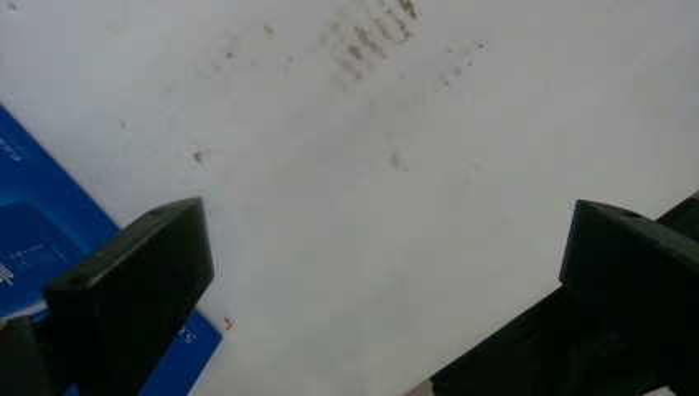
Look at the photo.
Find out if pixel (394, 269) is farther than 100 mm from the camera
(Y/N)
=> Y
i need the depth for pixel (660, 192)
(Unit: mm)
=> 265 mm
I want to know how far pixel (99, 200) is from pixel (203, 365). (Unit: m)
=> 0.15 m
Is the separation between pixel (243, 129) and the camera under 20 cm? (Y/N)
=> N
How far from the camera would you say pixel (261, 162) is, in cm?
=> 26 cm
